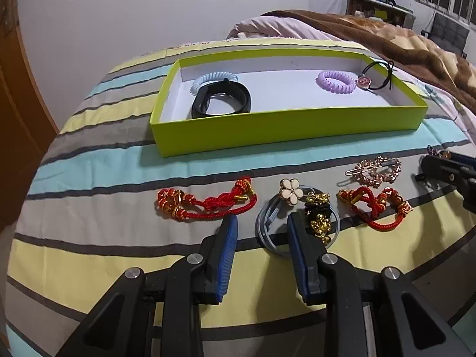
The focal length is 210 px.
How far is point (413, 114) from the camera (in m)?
0.180
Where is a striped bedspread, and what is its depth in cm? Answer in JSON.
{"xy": [91, 222], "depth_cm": 11.6}
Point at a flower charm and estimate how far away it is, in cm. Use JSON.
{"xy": [290, 191], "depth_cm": 12.9}
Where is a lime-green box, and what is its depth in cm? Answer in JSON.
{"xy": [292, 118], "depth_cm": 15.7}
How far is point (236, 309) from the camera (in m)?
0.092
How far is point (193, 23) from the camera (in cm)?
103.4
